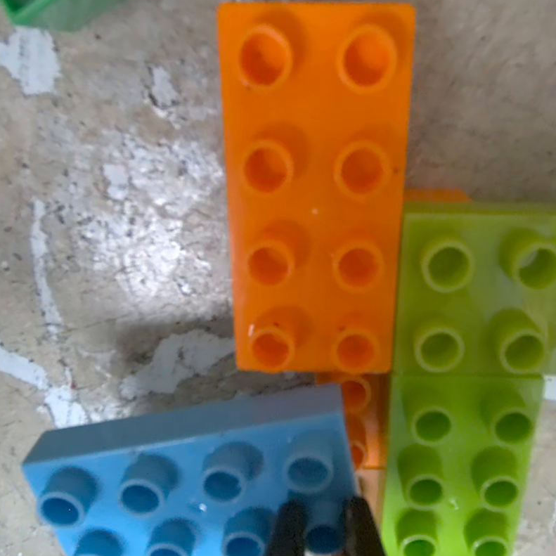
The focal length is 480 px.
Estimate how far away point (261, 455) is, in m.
0.091
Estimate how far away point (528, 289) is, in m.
0.087
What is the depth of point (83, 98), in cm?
9.9
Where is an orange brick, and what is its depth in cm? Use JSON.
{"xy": [317, 64], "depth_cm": 7.7}
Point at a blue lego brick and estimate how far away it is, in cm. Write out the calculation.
Location: (162, 495)
Edges: (39, 516), (352, 465)
Span in pixels = sqrt((352 - 39)^2 + (516 - 465)^2) = 317 px
Physical span ≈ 6.2 cm
Depth = focal length * physical span / span in pixels = 480 * 6.2 / 317 = 9.4 cm
